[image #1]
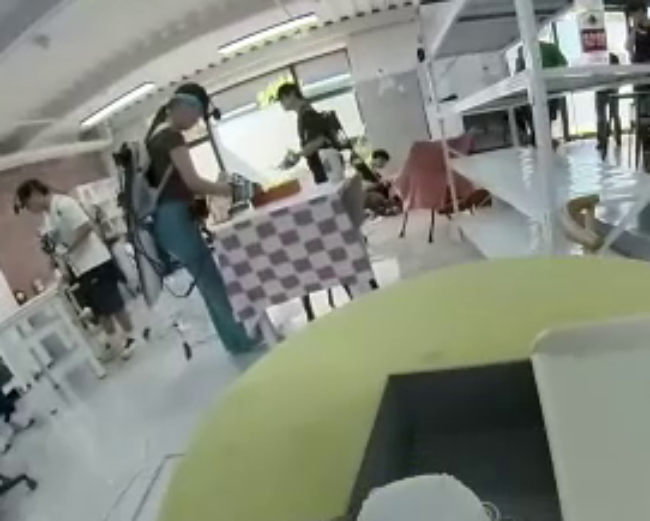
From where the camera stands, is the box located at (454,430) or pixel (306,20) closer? box located at (454,430)
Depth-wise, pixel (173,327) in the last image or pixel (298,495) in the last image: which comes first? pixel (298,495) in the last image
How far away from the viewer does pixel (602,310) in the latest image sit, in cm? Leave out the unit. 31.8
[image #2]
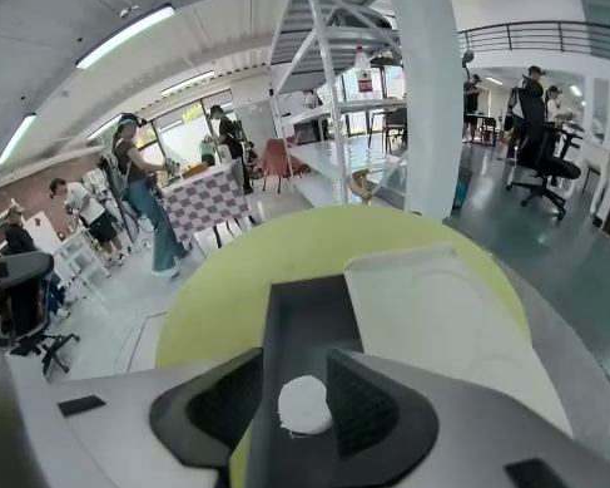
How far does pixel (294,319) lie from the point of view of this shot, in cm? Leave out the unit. 26.2
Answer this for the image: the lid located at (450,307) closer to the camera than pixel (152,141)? yes
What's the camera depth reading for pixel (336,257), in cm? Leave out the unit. 37.7
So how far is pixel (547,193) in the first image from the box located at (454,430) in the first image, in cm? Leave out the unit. 99.1
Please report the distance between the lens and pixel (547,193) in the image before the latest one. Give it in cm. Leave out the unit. 96.2
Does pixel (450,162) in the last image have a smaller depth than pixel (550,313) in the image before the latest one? no
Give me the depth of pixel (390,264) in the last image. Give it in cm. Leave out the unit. 22.5
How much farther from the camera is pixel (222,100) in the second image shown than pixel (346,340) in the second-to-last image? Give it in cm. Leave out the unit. 416.7
